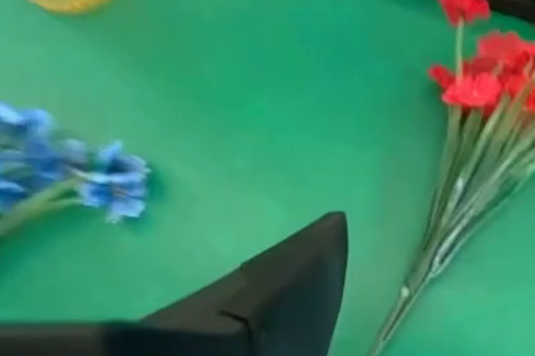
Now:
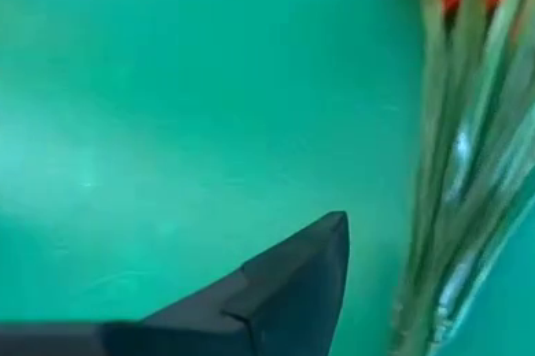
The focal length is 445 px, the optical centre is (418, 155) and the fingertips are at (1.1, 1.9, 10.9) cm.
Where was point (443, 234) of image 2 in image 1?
[445, 221]
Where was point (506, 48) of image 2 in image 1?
[487, 141]
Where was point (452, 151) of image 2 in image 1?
[454, 181]
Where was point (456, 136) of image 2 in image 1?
[457, 177]
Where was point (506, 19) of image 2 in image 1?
[491, 128]
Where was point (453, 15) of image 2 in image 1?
[465, 119]
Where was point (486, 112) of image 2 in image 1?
[473, 170]
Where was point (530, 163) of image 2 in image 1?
[488, 197]
